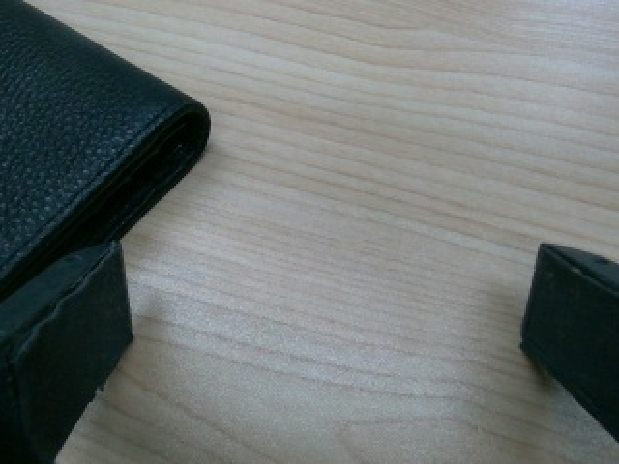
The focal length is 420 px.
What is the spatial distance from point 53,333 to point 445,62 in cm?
13.3

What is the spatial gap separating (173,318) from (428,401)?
0.059 m

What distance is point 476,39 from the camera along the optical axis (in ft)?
0.471

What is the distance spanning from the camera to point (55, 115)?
0.098m

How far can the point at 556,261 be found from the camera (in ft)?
0.253

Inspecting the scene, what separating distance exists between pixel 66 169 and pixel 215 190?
0.036 m

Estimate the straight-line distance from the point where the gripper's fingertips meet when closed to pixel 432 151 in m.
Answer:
0.044

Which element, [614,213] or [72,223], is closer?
[72,223]

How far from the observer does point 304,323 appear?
0.097 m

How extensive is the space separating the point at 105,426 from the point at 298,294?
0.050m

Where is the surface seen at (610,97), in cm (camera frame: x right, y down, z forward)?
(9.2, -4.1, 13.3)

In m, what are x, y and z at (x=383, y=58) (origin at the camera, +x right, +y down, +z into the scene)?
(0.024, -0.056, 0.138)

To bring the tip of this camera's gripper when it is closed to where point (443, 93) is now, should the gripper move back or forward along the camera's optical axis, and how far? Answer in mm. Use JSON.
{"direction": "forward", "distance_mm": 19}

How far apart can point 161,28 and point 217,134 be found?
0.053 m

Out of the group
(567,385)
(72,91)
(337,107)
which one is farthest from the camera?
(337,107)

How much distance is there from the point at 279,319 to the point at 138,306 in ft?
0.110

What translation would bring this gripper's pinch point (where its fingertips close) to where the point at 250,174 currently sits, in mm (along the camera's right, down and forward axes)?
(-19, -22, 3)

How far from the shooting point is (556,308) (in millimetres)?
78

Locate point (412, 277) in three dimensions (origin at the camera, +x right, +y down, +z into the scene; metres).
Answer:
(0.025, 0.011, 0.103)

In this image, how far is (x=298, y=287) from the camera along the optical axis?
10.1cm

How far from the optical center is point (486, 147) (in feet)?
0.402

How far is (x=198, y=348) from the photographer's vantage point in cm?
9.3

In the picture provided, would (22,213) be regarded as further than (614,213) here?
No

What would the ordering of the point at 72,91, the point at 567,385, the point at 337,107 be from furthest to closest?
1. the point at 337,107
2. the point at 72,91
3. the point at 567,385

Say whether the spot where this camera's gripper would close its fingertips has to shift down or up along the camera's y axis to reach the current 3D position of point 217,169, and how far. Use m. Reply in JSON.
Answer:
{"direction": "up", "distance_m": 0.024}

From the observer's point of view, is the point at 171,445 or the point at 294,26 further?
the point at 294,26

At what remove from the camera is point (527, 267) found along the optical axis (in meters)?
0.106
